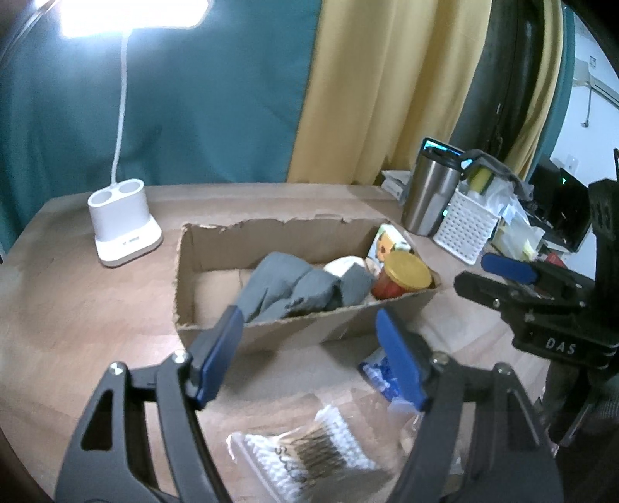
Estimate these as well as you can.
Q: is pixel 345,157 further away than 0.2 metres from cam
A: Yep
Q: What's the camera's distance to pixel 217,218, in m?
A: 0.362 metres
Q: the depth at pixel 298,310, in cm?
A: 19.5 centimetres
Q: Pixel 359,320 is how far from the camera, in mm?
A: 203 millimetres
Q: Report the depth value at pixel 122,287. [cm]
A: 21.8 centimetres
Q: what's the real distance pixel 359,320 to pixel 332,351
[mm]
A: 47 millimetres
